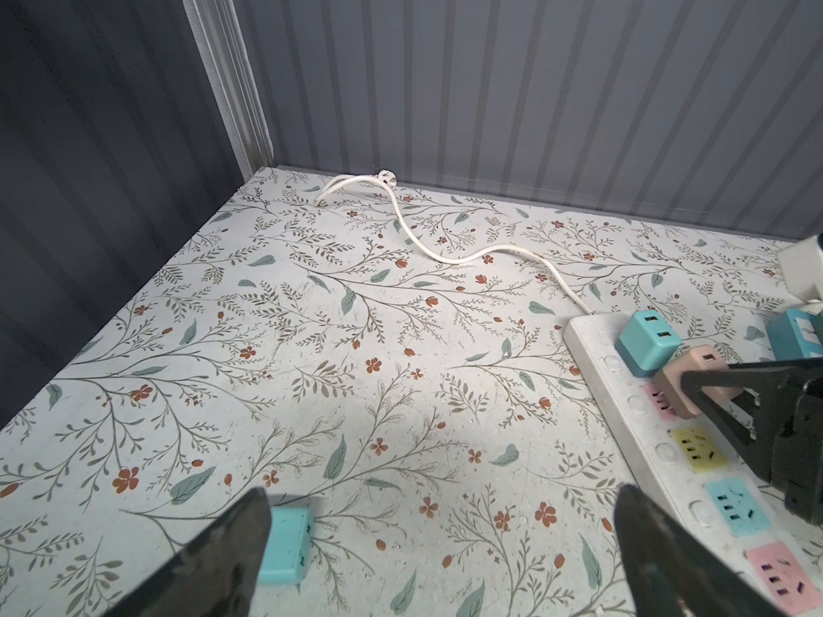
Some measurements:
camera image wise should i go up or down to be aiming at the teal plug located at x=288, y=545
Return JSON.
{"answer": "down"}

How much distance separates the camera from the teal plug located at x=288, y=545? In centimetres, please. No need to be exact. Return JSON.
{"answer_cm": 23}

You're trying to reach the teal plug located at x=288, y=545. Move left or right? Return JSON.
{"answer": "left"}

